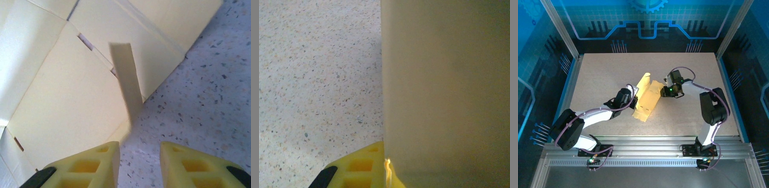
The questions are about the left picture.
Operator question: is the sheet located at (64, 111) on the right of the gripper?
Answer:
no
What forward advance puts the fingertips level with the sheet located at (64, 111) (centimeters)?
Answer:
6.6 centimeters
